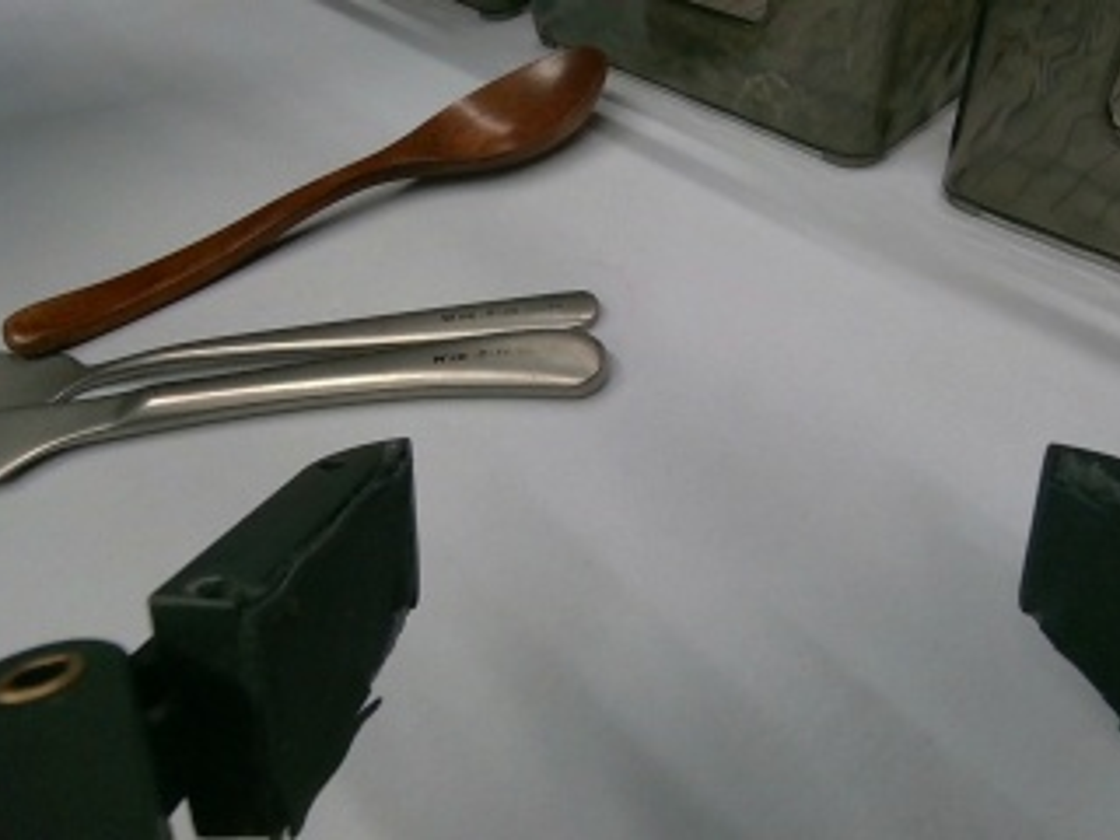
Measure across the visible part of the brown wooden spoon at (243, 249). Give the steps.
Physical size ~ 17.5 cm
Opposite edges: (24, 356), (603, 75)
Size in the image = sqrt((603 - 24)**2 + (356 - 75)**2) = 644 px
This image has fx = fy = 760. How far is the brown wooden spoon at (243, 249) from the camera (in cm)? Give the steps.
Distance = focal length * physical size / size in the image = 760 * 17.5 / 644 = 20.7 cm
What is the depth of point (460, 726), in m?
0.128
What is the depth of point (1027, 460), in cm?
14.9
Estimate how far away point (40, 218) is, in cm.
24.5
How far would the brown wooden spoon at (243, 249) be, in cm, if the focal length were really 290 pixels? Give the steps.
Distance = focal length * physical size / size in the image = 290 * 17.5 / 644 = 7.9 cm
